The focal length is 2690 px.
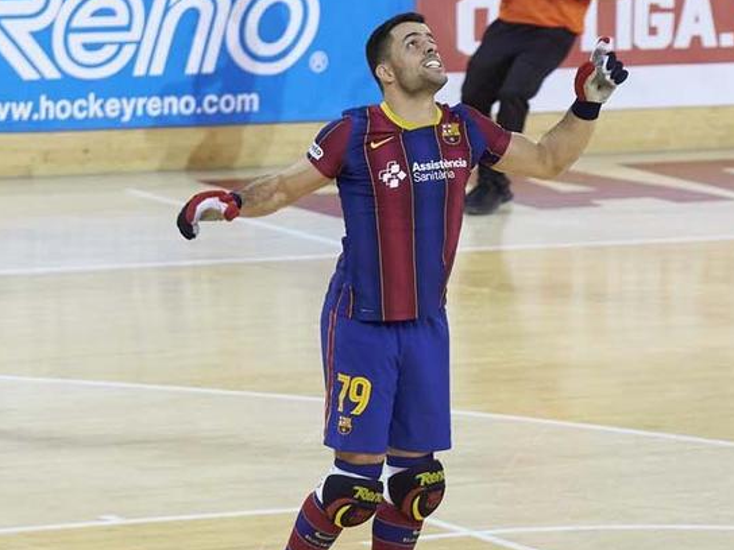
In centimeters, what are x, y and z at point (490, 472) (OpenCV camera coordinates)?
(56, 89, 1212)

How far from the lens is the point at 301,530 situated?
9.09m

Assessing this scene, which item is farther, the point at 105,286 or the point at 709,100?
the point at 709,100

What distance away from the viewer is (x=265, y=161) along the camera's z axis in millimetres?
21322

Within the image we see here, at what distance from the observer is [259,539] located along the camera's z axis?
10906mm

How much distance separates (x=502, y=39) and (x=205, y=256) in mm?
3106

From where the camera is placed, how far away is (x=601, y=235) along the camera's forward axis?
18.7 m

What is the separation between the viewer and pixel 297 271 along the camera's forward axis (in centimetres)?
1726

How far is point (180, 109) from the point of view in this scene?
21037mm

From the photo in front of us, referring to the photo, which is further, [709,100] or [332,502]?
[709,100]

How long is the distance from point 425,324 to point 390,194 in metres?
0.45

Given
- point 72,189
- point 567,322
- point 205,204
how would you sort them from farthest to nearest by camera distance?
point 72,189
point 567,322
point 205,204

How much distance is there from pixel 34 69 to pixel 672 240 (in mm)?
5165

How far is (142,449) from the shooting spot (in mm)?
12491

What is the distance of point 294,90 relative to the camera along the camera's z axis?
21.3 metres

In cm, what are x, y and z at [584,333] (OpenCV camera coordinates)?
(124, 34, 1539)

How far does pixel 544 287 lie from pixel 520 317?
0.98 m

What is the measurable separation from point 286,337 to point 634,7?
26.0ft

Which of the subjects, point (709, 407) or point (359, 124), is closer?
point (359, 124)

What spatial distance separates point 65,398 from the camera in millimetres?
13534

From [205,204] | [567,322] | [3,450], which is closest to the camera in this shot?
[205,204]

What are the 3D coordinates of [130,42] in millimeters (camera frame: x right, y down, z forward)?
(-1827, -1796, 20679)

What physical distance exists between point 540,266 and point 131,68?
15.3 feet
